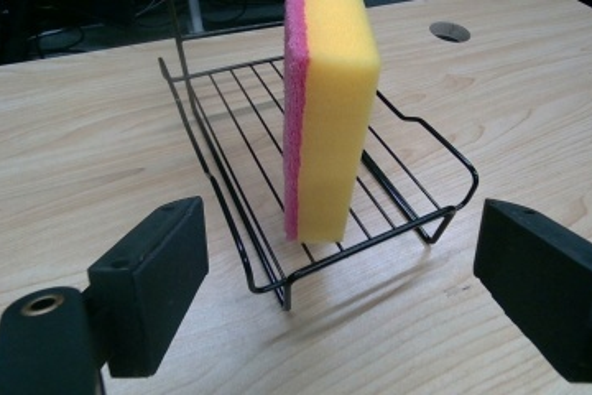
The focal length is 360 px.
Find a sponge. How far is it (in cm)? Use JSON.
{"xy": [331, 53], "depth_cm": 11.1}
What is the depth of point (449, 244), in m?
0.24
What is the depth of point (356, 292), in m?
0.22
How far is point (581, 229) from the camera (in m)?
0.26
